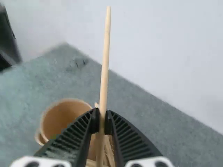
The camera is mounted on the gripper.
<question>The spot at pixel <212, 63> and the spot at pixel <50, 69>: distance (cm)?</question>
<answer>50 centimetres</answer>
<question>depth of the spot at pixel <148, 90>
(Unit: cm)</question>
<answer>52 centimetres</answer>
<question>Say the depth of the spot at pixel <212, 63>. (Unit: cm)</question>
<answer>35 centimetres</answer>
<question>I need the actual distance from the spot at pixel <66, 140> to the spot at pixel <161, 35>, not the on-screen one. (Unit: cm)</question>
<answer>36 centimetres</answer>
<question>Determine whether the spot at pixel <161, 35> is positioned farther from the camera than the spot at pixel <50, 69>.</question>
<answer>No</answer>
